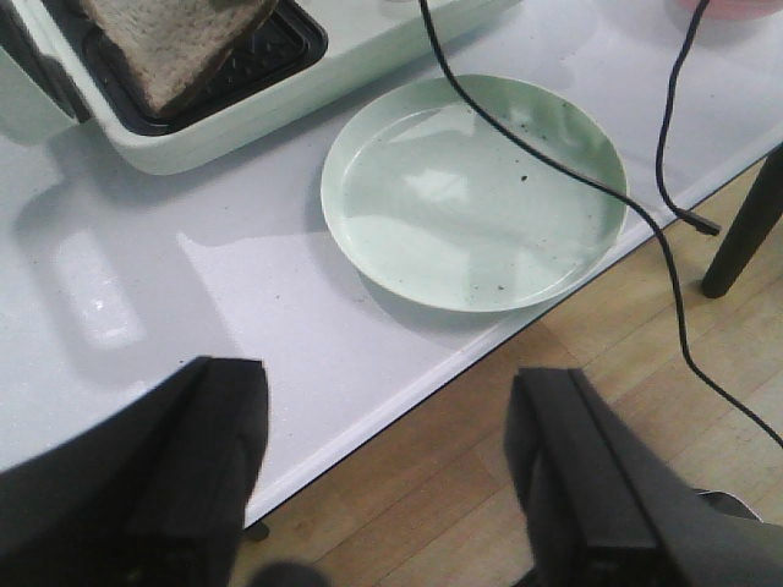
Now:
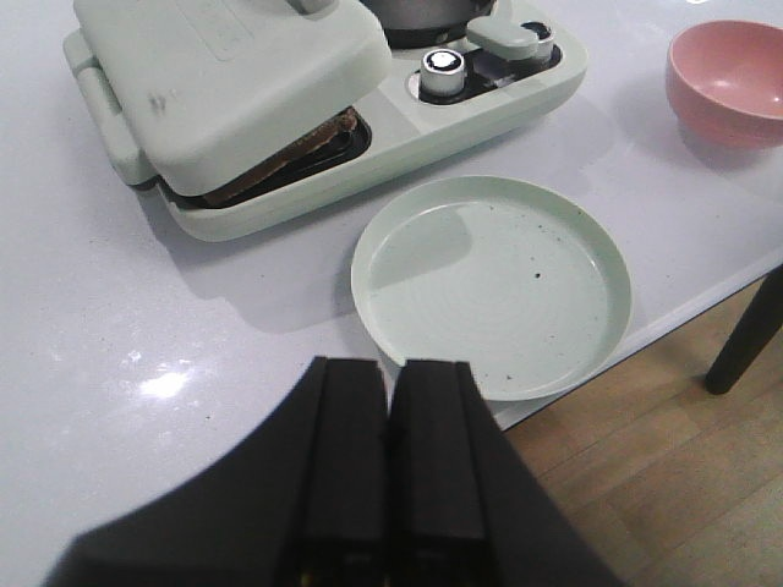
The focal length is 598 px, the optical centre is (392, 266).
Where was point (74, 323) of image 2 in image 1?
[26, 278]
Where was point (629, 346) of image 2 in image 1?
[627, 243]
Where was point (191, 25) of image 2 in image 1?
out of view
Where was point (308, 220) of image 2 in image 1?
[271, 144]
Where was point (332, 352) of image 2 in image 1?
[309, 281]
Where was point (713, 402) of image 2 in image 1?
[711, 306]
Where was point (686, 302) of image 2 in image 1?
[685, 190]
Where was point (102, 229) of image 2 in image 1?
[46, 175]
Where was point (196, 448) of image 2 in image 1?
hidden
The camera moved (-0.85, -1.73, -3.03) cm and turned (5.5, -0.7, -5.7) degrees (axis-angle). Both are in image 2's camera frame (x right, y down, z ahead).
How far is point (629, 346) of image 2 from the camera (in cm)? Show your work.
In image 1: (627, 243)
Lens distortion: small
With the camera's turn undone = (627, 243) rotated by (-5.5, 0.7, 5.7) degrees = (634, 324)
Parallax in y = 324 − 346 = -22 px
Pixels from centre = 324 − 266 = 58 px
Depth = (focal length × move down − pixels from centre × move ahead) / parallax = (598 × (-1.73) − 58 × (-3.03)) / (-22) = (-1034.54 − (-175.74)) / (-22) = -858.8 / (-22) = 39.0 cm
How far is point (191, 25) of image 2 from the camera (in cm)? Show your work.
In image 1: out of view, so can't triangulate
Depth by eye ≈ 40.6 cm
